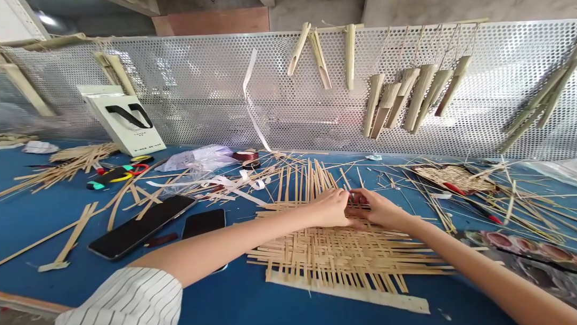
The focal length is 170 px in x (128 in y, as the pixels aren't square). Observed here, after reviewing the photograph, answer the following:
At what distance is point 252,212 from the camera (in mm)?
382

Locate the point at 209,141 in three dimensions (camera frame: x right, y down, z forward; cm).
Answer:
(-35.6, -13.2, 76.5)

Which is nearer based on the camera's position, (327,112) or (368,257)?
(368,257)

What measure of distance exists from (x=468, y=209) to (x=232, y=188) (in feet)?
1.877

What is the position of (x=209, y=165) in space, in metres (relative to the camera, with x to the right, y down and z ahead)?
(-0.256, 0.011, 0.557)

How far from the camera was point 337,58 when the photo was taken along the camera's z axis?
46.5cm

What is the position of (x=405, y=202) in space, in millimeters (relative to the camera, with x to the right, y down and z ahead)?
(282, 126, 405)

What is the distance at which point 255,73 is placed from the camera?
1.753 ft

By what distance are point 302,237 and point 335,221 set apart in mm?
74

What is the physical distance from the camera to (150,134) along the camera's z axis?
0.690m

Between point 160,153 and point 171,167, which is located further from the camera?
point 160,153

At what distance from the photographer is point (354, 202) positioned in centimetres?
40.4

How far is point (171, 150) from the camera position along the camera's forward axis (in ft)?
2.528

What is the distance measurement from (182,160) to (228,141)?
217 millimetres

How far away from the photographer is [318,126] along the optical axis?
2.238 feet

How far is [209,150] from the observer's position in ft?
1.901

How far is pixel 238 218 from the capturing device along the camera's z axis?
0.369 metres

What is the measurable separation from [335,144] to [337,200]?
1.365 feet

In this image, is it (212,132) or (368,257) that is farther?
(212,132)

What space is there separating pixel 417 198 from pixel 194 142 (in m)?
0.872

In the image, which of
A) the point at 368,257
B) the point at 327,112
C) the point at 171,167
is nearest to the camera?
the point at 368,257

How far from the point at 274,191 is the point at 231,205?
0.110 meters

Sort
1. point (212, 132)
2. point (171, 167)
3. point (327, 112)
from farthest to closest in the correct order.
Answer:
point (212, 132)
point (327, 112)
point (171, 167)
